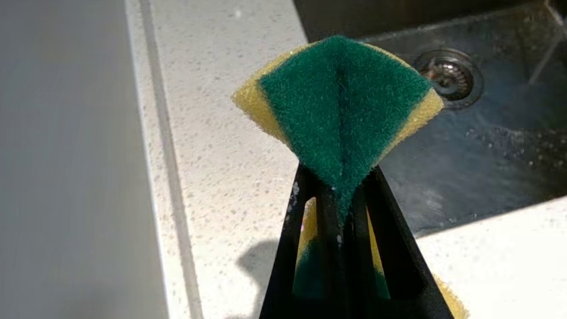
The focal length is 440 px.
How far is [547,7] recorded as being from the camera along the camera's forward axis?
75.4 centimetres

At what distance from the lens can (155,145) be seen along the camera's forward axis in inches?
14.45

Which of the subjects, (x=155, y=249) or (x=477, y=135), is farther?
(x=477, y=135)

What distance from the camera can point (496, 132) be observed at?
2.167ft

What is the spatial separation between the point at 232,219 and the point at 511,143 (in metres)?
0.481

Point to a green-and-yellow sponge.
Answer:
(342, 95)

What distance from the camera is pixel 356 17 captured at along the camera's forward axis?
2.283 ft

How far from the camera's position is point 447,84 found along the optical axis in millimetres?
704

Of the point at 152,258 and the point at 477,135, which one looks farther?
the point at 477,135

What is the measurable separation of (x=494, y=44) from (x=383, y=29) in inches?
7.52

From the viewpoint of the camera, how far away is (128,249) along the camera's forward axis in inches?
10.83

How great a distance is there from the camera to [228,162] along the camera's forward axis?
0.405 m

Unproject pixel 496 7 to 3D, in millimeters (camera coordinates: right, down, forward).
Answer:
(363, -260, 747)

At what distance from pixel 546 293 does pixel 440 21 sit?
53.9 cm

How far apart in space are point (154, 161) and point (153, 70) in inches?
3.98

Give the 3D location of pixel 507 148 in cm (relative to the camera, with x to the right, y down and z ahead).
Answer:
(33.6, -1.6, 64.8)

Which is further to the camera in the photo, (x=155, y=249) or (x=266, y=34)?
(x=266, y=34)

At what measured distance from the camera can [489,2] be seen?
0.735m
